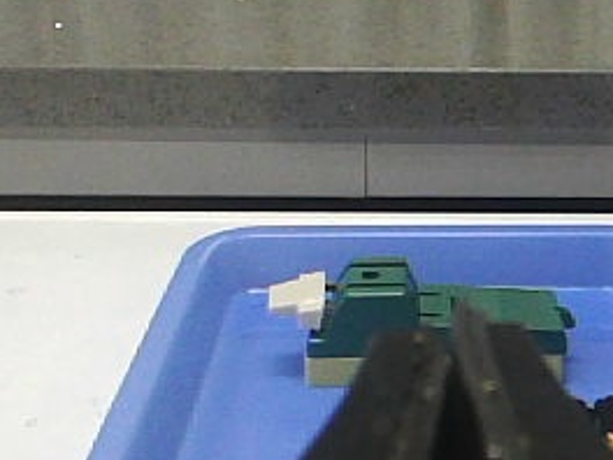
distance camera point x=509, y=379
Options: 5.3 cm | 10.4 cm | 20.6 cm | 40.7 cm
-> 10.4 cm
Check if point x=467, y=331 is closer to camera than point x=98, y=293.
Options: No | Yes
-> Yes
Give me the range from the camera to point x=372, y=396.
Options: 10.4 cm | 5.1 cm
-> 10.4 cm
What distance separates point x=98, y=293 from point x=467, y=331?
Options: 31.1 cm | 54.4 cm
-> 54.4 cm
